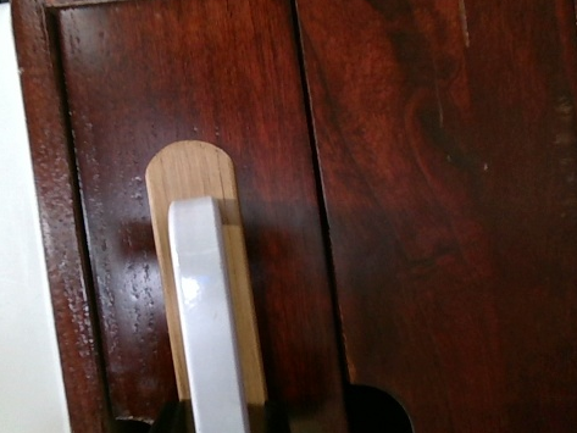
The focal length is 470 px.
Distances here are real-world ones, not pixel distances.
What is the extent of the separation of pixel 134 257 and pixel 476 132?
0.413 ft

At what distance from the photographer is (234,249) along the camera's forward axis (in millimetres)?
155

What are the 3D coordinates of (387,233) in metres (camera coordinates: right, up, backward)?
(0.034, -0.006, -0.167)

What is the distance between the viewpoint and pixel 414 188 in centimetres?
16.9

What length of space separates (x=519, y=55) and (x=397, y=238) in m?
0.077

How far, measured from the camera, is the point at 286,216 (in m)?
0.163

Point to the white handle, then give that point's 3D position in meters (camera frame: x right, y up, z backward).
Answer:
(216, 379), at (-0.020, -0.045, -0.127)

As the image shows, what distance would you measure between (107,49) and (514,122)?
142 mm

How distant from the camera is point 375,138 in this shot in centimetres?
16.8

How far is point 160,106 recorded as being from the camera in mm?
161

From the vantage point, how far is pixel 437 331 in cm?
16.7

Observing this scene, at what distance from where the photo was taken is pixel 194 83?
0.162 meters

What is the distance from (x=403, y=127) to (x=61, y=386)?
14.8cm

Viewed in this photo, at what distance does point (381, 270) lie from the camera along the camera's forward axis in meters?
0.166

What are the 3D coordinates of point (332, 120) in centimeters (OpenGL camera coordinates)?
(1.5, 3.3, -16.7)
